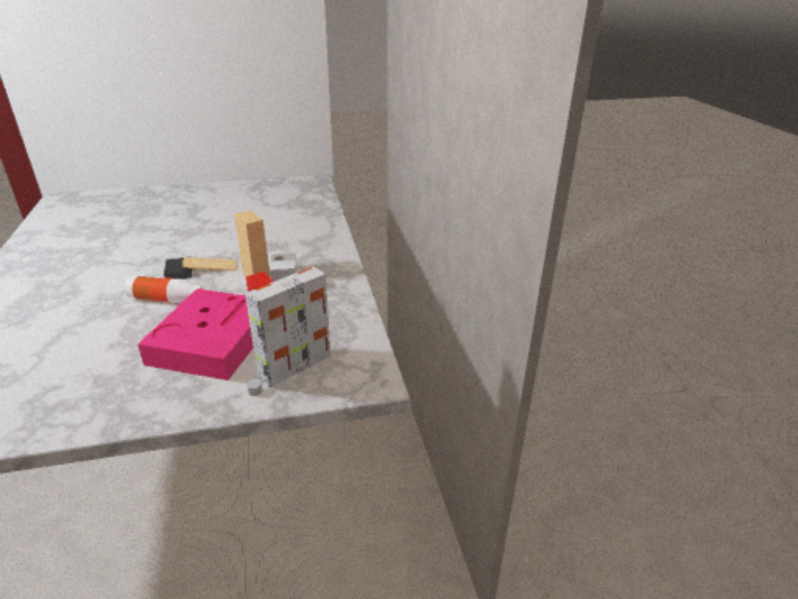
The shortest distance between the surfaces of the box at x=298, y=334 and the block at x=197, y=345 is 5 cm.
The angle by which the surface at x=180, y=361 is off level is 90°.
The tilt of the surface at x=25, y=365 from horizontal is 0°.
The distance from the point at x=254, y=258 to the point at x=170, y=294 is 18 cm.
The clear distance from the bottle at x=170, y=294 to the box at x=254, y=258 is 10 cm.
